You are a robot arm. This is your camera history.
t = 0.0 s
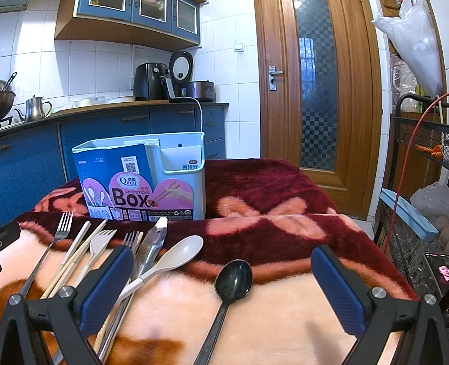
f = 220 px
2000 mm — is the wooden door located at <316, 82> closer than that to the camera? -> yep
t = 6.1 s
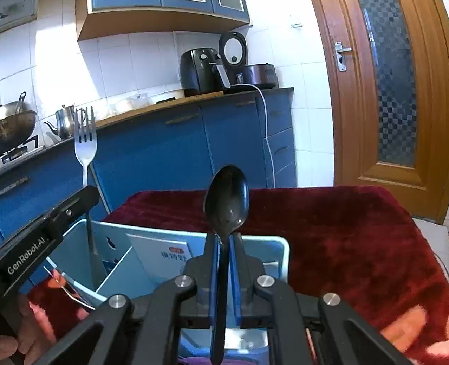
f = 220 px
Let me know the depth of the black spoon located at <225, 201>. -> approximately 125 mm
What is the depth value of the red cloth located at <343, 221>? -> approximately 277 mm
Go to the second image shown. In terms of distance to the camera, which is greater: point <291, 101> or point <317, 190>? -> point <291, 101>
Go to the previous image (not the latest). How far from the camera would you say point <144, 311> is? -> approximately 136 mm
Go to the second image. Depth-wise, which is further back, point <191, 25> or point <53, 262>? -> point <191, 25>
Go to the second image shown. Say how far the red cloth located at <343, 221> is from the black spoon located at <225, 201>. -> approximately 236 mm
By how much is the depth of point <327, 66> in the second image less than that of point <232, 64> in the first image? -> 429 mm
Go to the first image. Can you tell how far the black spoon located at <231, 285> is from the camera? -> approximately 152 mm
